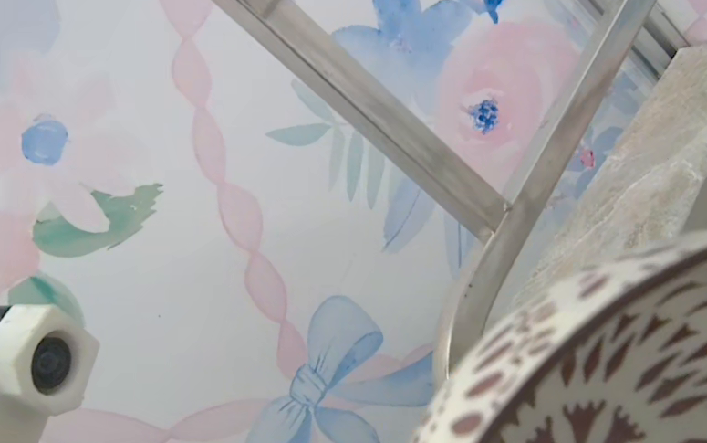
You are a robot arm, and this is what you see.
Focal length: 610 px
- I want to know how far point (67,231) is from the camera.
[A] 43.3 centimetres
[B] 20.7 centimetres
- [A]
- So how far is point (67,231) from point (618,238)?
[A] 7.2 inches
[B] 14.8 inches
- [B]
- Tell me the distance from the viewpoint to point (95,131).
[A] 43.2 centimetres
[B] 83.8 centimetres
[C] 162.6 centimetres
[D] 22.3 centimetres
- [A]
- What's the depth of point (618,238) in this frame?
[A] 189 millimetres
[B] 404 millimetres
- [B]
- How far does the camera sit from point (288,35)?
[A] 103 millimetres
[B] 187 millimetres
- [B]
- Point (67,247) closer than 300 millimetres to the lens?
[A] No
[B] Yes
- [A]
